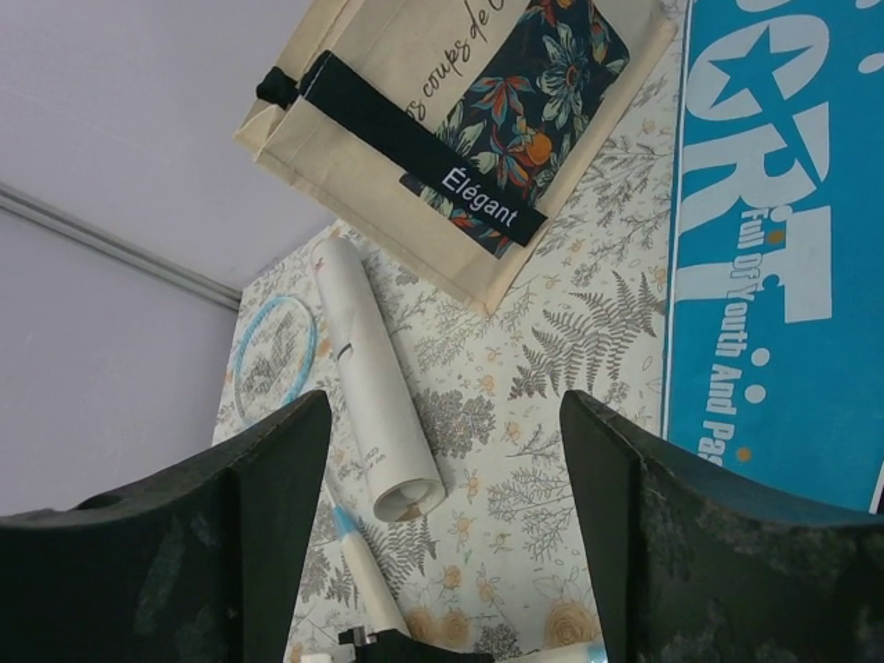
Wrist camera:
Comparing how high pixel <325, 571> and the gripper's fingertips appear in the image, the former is lower.
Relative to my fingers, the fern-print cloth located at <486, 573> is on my right.
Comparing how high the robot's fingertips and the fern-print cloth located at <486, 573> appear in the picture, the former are higher.
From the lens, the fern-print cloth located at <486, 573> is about 44 centimetres away.
